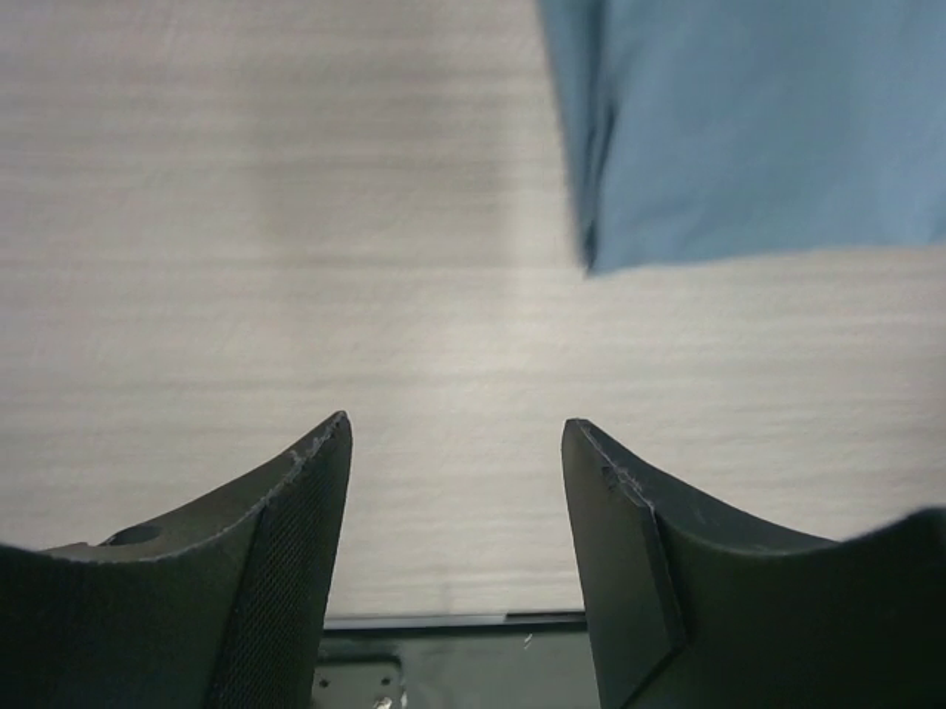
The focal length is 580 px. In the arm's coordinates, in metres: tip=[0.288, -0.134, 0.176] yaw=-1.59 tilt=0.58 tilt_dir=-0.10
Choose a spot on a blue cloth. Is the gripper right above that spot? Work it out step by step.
Blue cloth: at (733, 126)
Spot straight below the gripper: (447, 300)
Gap right in the picture ≈ 0.141 m
Gap up in the picture ≈ 0.088 m
Picture right, in the arm's axes = (cos(yaw), sin(yaw)) = (cos(-1.59), sin(-1.59)) = (-0.019, -1.000)
Picture up, in the arm's axes = (-sin(yaw), cos(yaw)) = (1.000, -0.019)
Move = gap right × picture right + gap up × picture up = 0.141 × (-0.019, -1.000) + 0.088 × (1.000, -0.019) = (0.085, -0.143) m
Goal = tip + move = (0.288, -0.134) + (0.085, -0.143) = (0.373, -0.277) m
Length of the move = √(0.085² + (-0.143)²) = 0.166 m
Lined up (within 0.02 m)? 0.166 ≥ 0.02, so no
